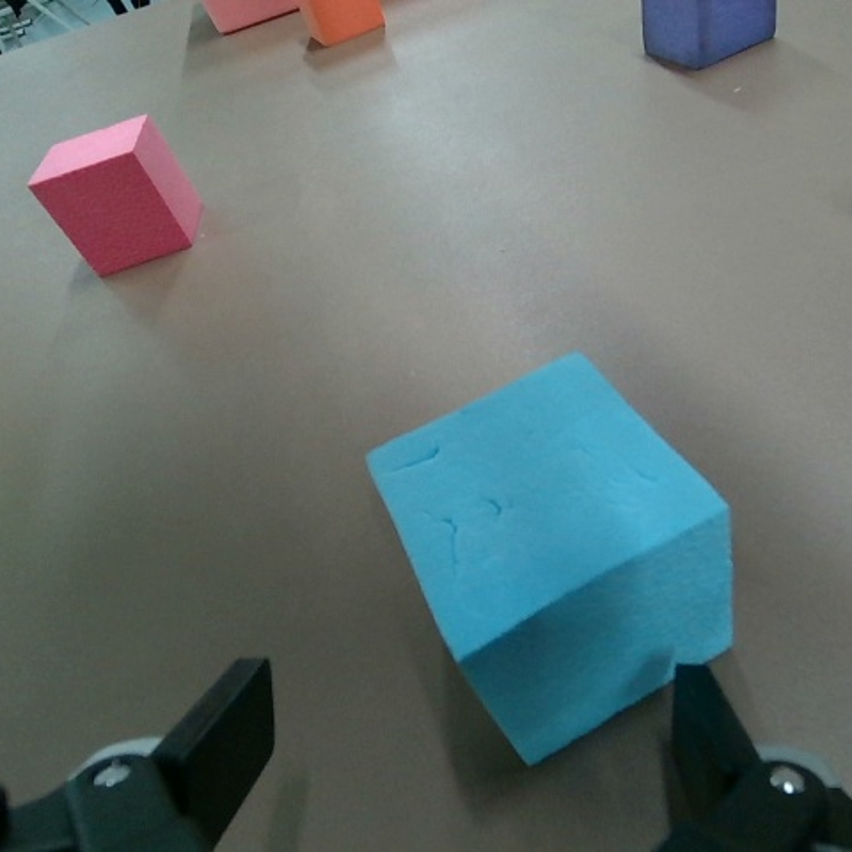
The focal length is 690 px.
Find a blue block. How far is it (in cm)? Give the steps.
Pixel: (691, 34)
Edge pixels: (645, 34), (773, 34)
Apparent span = 773 - 645 = 128 px
Physical span: about 8.1 cm
Distance from the camera = focal length * physical span / apparent span = 690 * 8.1 / 128 = 43.7 cm
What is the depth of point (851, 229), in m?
0.287
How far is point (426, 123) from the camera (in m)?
0.466
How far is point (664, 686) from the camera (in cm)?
17.4
